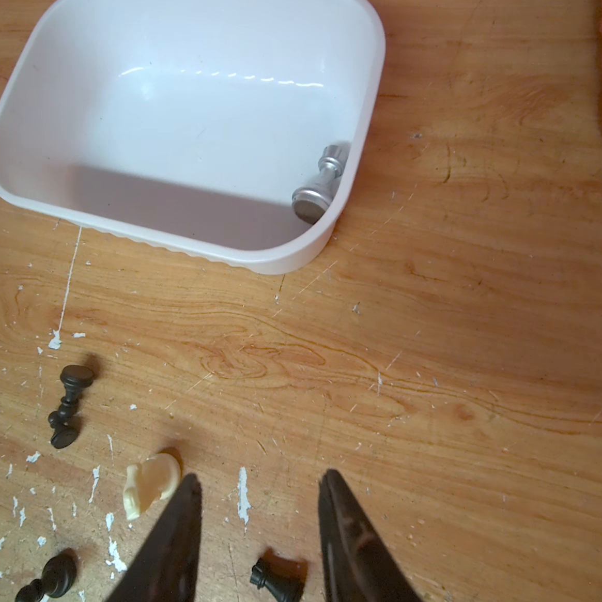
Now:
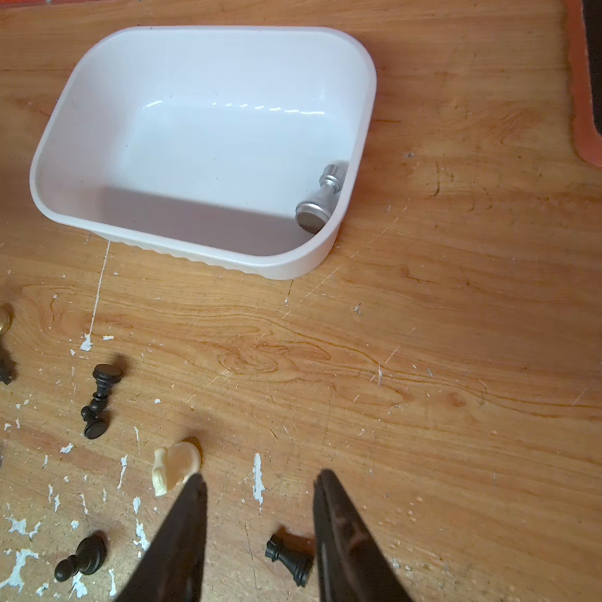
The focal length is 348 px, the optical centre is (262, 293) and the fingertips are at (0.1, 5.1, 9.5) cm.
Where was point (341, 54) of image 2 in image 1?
[347, 18]
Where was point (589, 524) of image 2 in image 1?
out of view
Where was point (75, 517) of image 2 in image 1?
[42, 533]
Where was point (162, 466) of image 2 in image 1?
[135, 485]
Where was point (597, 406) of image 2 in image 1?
out of view
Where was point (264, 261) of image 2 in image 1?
[254, 256]
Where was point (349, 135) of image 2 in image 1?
[352, 112]
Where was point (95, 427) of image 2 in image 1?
[64, 435]
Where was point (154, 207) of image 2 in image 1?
[131, 190]
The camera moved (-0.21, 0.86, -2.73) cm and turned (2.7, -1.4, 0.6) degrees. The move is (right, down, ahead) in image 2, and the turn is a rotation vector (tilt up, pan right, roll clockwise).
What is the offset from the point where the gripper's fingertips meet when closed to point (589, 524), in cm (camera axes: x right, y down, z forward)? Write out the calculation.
In image 1: out of view, so can't triangulate
Depth ≈ 18.7 cm
Right of the camera ≈ 17.6 cm
Down from the camera ≈ 11.6 cm
Offset = (right, down, depth) − fingertips = (17.6, 11.6, 18.7) − (0.1, 5.1, 9.5) = (17.5, 6.5, 9.2) cm
If I closed now, would that point be between the fingertips? no
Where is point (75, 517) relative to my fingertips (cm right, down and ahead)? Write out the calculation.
In image 1: (42, 533)
Lens distortion: small
With the camera's turn undone = (42, 533) rotated by (-2.7, 1.4, -0.6) degrees = (49, 556)
Parallax in y = 556 − 517 = 39 px
Pixels from centre = 556 − 293 = 263 px
Depth = (focal length × move down − pixels from centre × move ahead) / parallax = (348 × 0.86 − 263 × (-2.73)) / 39 = (299.28 − (-717.99)) / 39 = 1017.27 / 39 = 26.1 cm
Right of the camera ≈ -14.0 cm
Down from the camera ≈ 15.7 cm
Offset = (right, down, depth) − fingertips = (-14.0, 15.7, 26.1) − (0.1, 5.1, 9.5) = (-14.1, 10.6, 16.6) cm
If I closed now, would that point be between the fingertips? no
